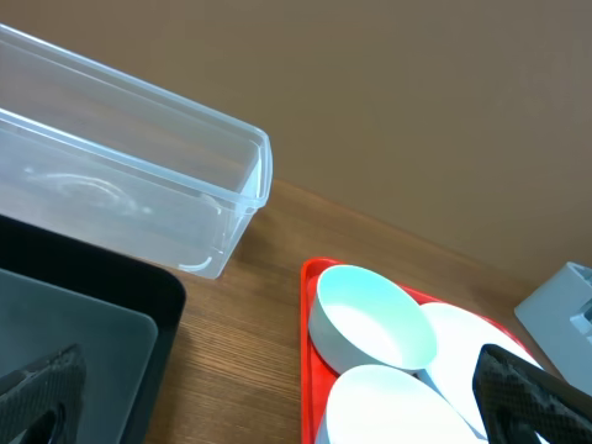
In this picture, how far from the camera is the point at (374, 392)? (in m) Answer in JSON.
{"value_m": 0.274}

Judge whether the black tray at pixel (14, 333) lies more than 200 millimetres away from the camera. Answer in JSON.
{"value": true}

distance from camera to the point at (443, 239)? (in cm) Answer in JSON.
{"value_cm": 67.6}

